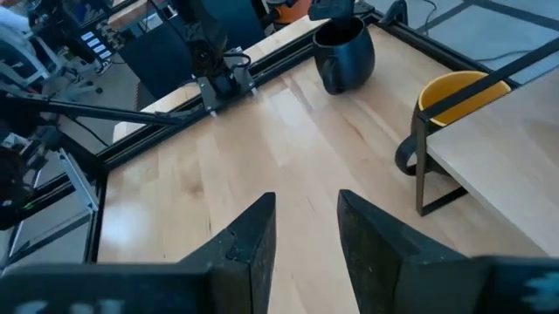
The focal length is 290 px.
Operator: if the hand moves 0.9 m straight ahead, does it still fall short of the black mug at (344,49)
Return a boolean.
Robot: false
Operator: How far must the arm move sideways so the gripper is aligned with the handle at (330,78)?
Robot: Laterally, the handle at (330,78) lies away from the gripper tips by 0.077 m right.
Operator: how do i move the hand so it points straight at the black mug at (344,49), left/right and up/down
Robot: Pointing the fingers straight at the black mug at (344,49) calls for a shift of 0.093 m right and 0.056 m up.
Operator: what depth is the handle at (330,78) at
Robot: The handle at (330,78) has a depth from the camera of 0.499 m.
